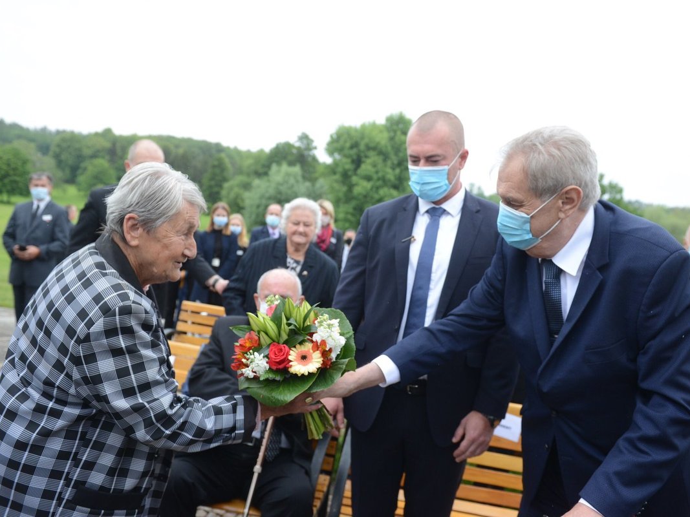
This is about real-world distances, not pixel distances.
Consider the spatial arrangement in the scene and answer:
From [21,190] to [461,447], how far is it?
19439 mm

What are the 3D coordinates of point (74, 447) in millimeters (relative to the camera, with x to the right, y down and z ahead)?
(-1039, 728, 2187)

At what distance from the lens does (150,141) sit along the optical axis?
5.57 meters

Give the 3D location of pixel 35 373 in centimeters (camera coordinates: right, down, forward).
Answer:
(-119, 44, 219)

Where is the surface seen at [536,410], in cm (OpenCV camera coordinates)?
(83, 66, 241)

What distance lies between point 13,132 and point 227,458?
82.8 ft

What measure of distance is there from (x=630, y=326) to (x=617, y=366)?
160mm

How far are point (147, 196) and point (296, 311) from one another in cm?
83

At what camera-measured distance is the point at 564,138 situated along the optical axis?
217 centimetres

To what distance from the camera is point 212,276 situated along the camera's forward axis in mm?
6814

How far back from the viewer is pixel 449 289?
10.0ft

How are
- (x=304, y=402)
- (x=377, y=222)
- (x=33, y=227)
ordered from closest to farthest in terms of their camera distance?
(x=304, y=402), (x=377, y=222), (x=33, y=227)

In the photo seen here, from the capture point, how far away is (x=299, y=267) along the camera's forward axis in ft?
19.1

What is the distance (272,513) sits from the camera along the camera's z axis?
3474 millimetres

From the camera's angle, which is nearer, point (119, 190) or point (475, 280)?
point (119, 190)

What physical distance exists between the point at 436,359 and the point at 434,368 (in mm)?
145

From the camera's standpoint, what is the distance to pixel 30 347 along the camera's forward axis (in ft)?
7.34

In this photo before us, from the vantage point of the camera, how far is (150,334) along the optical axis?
2.26 m

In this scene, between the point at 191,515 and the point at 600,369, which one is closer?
the point at 600,369

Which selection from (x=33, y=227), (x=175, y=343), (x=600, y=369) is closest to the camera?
(x=600, y=369)

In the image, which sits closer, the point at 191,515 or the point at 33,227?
the point at 191,515

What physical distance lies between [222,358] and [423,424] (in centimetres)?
173

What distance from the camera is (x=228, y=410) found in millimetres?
2476
